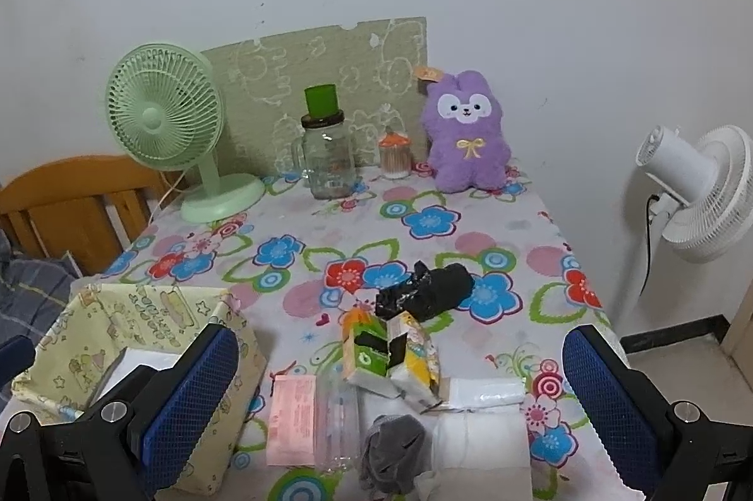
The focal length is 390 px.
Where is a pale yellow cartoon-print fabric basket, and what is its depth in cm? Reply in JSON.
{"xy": [110, 318], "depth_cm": 33.0}
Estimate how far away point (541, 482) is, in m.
0.223
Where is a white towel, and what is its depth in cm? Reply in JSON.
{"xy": [479, 477], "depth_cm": 21.5}
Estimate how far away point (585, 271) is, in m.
0.903
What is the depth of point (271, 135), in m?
0.754
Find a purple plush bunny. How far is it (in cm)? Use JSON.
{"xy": [461, 118], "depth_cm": 62.2}
